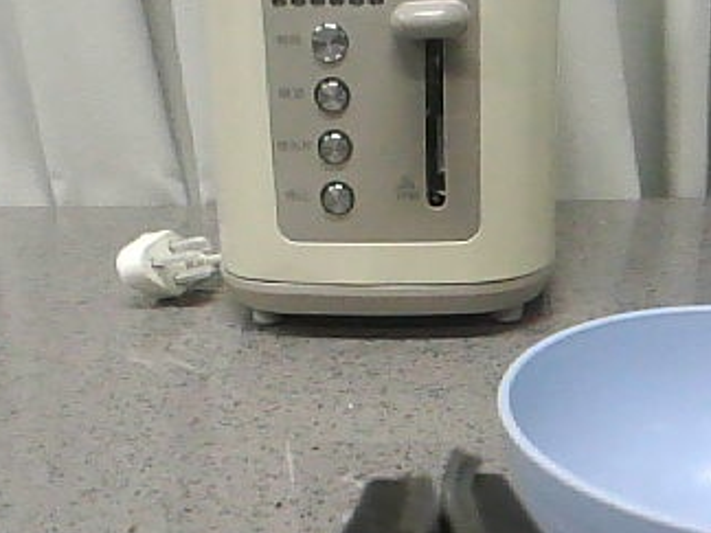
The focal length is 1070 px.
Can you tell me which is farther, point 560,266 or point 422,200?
point 560,266

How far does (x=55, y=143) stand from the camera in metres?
0.70

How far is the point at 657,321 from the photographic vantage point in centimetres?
31.1

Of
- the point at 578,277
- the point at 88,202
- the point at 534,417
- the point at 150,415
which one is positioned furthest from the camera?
the point at 88,202

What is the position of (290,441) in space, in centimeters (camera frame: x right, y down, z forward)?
(-2.2, 6.0, 36.9)

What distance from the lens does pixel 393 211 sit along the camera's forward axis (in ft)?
1.42

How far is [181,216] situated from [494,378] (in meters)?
0.32

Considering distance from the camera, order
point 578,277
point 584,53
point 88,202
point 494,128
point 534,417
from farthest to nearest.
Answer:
point 88,202 > point 584,53 > point 578,277 > point 494,128 > point 534,417

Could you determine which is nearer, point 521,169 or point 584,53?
point 521,169

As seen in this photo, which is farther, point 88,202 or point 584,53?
point 88,202

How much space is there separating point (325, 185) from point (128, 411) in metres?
0.12

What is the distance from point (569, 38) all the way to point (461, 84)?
26.7cm

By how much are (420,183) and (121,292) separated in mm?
180

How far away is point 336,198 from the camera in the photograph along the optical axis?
1.420ft

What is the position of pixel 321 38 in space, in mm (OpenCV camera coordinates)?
(-13, -87, 416)

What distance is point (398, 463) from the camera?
1.148ft

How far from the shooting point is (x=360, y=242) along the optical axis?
438mm

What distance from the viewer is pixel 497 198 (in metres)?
0.43

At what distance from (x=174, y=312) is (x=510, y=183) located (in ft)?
0.56

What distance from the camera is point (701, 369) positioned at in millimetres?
312

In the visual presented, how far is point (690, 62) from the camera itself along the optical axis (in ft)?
2.17

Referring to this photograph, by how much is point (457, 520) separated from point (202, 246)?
1.362 feet

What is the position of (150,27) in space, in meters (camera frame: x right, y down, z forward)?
(-0.126, -0.148, 0.684)
